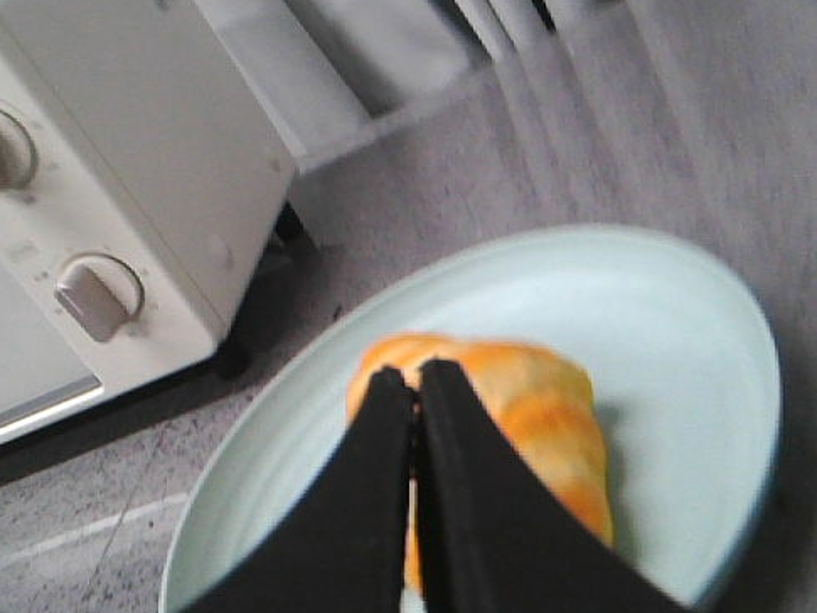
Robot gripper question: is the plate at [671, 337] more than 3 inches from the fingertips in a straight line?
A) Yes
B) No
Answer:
A
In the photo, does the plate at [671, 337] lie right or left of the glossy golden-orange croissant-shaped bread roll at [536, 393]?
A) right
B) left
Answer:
A
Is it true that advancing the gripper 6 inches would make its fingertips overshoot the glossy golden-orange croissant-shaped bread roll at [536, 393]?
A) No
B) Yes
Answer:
B
